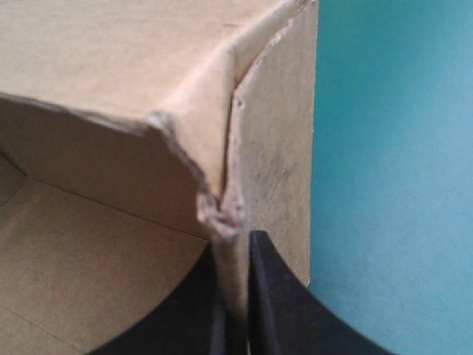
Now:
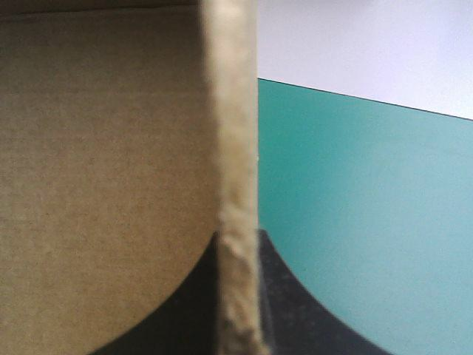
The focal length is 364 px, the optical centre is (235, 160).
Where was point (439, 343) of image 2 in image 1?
out of view
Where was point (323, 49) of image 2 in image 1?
out of view
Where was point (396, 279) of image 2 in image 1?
[443, 130]
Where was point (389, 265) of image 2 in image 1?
[436, 116]
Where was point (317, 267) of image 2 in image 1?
[342, 118]
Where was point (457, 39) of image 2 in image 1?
out of view
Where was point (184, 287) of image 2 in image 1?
on the gripper
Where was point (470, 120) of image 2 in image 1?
out of view
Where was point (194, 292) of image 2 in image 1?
on the gripper
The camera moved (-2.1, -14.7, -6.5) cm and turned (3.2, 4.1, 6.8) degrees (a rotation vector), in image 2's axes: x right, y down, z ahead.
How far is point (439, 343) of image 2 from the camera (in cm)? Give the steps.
Same point in image 1: out of view, so can't triangulate
Depth ≈ 33.7 cm
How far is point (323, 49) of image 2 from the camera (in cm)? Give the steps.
Same point in image 1: out of view, so can't triangulate
Depth ≈ 56.6 cm
